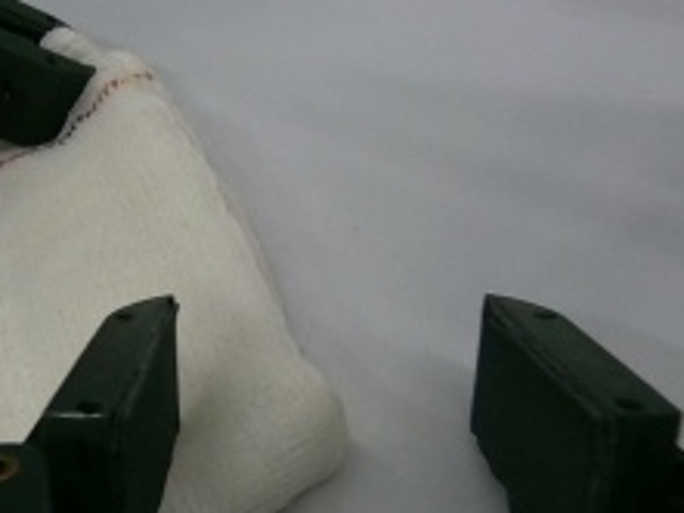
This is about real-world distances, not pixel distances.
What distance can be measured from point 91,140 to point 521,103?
9.6 centimetres

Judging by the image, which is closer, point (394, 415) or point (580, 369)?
point (580, 369)

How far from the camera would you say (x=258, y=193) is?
6.04 inches

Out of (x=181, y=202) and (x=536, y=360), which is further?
(x=181, y=202)

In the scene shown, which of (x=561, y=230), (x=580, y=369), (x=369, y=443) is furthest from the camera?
(x=561, y=230)

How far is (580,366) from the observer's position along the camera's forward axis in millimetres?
77

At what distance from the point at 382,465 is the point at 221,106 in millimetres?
102

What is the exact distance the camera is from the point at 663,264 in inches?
5.07

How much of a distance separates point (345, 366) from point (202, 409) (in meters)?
0.037

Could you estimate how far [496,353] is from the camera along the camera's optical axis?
0.090 m

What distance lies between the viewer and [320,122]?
0.537 ft

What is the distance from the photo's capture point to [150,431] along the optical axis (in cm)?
7.3

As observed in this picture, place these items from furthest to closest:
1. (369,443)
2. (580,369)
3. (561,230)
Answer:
(561,230) → (369,443) → (580,369)

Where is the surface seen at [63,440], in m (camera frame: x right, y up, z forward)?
(-0.027, -0.018, 0.061)

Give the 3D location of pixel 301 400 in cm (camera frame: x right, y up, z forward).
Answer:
(-0.7, -2.3, 10.7)

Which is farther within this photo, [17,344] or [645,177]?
[645,177]

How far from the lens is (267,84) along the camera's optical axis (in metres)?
0.174

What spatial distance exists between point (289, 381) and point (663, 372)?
6.2 centimetres

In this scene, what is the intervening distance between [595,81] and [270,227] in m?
0.079

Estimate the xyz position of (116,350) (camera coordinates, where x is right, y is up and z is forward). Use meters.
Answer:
(-0.026, -0.011, 0.076)

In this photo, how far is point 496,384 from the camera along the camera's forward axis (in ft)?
0.295

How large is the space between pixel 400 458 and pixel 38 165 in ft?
0.329

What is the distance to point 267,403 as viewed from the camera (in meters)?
0.106
